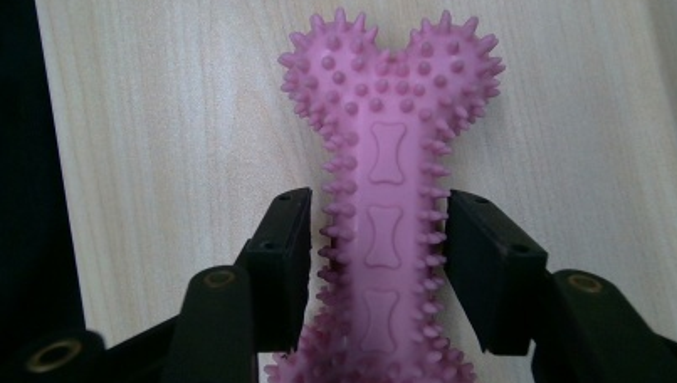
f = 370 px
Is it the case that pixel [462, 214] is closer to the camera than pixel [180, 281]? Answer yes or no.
Yes
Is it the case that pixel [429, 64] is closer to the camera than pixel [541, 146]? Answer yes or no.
Yes
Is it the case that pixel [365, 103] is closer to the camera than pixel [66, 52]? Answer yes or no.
Yes
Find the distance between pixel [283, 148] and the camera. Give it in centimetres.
Approx. 12.1 centimeters
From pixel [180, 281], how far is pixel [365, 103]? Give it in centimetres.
Approx. 8.8 centimeters
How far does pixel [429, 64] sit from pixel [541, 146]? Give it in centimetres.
Approx. 6.0 centimeters
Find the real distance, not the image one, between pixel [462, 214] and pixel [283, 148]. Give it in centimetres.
Approx. 6.3 centimeters
